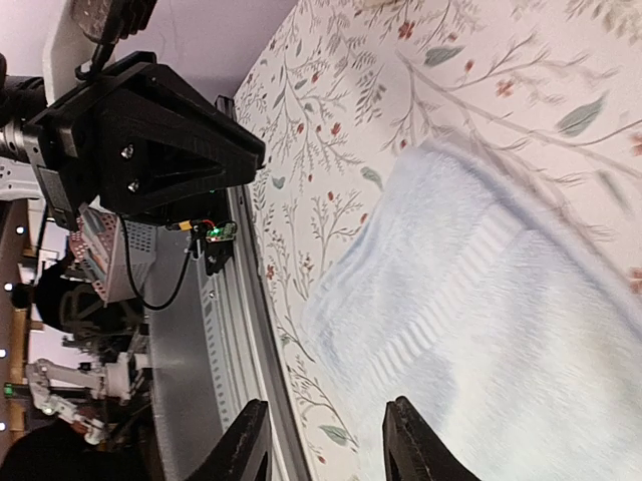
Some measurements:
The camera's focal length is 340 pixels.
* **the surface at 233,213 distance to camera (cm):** 41.7
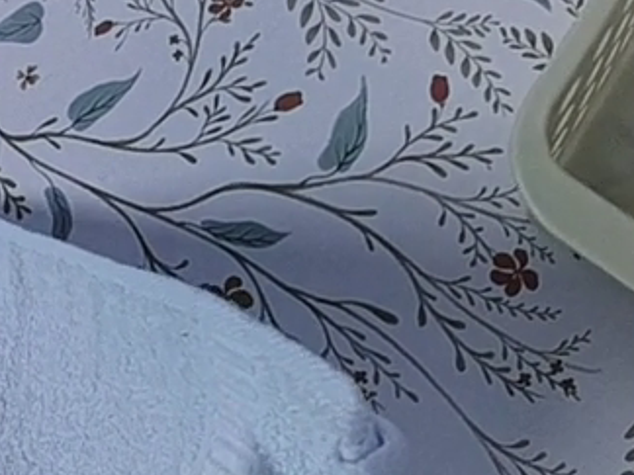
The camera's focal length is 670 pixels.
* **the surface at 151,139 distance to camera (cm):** 22.8
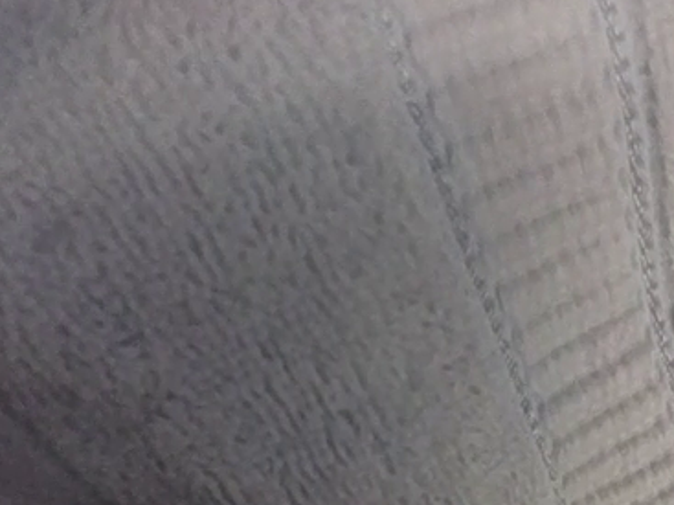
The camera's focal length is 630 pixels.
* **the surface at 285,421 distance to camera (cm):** 7.5
